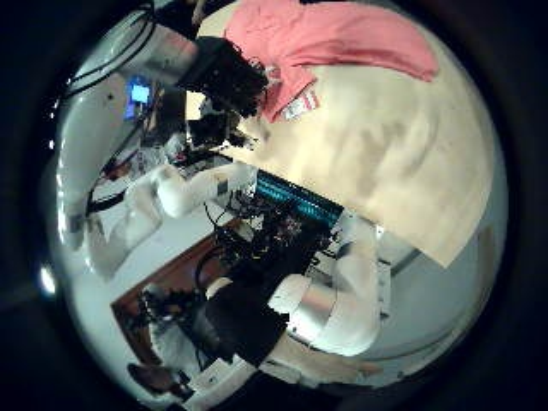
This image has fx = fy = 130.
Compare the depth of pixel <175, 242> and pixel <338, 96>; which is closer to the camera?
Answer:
pixel <338, 96>
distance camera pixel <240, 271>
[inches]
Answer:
9.9 in
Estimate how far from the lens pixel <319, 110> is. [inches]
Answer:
9.4 in
